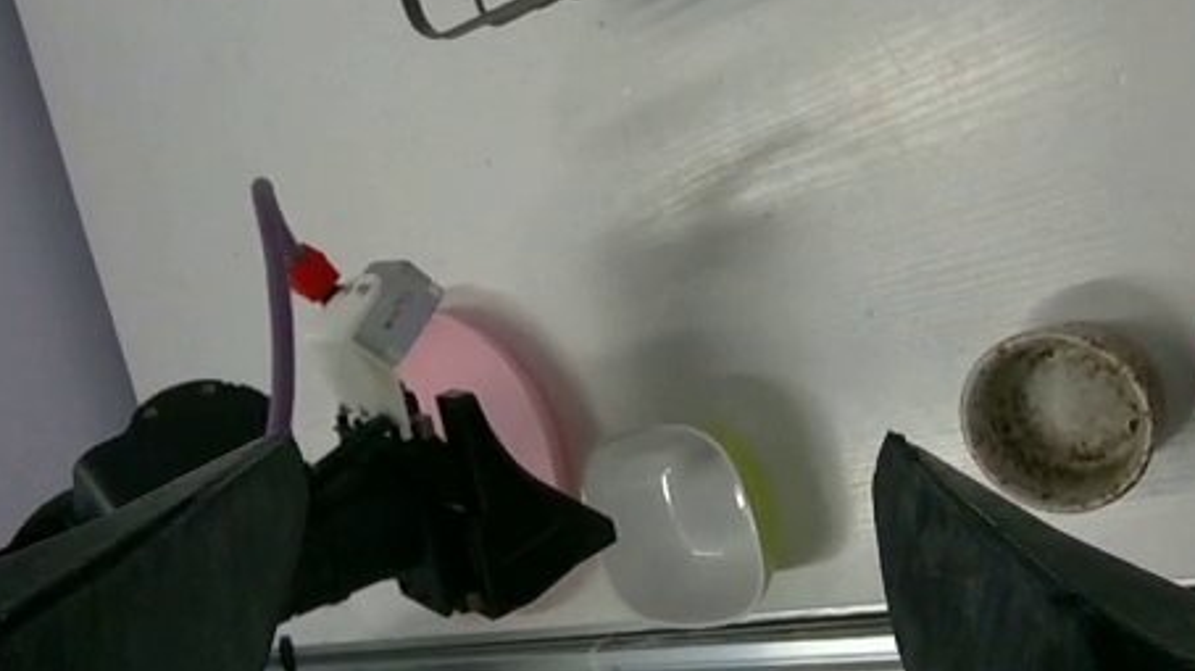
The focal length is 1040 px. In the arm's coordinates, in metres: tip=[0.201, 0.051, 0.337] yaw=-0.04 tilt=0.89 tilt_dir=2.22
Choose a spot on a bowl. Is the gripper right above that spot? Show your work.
Bowl: pixel (680, 517)
Where the gripper would land: (1137, 226)
Offset right in the picture ~ -0.213 m
Offset up in the picture ~ -0.178 m
Picture right, in the arm's axes = (cos(yaw), sin(yaw)) = (cos(-0.04), sin(-0.04)) = (0.999, -0.040)
Picture up, in the arm's axes = (-sin(yaw), cos(yaw)) = (0.040, 0.999)
Move = offset right * picture right + offset up * picture up = -0.213 * (0.999, -0.040) + (-0.178) * (0.040, 0.999) = (-0.220, -0.169) m
Goal = tip + move = (0.201, 0.051) + (-0.220, -0.169) = (-0.019, -0.118) m
Length of the move = sqrt((-0.220)**2 + (-0.169)**2) = 0.277 m
Lined up (within 0.02 m)? 0.277 >= 0.02, so no
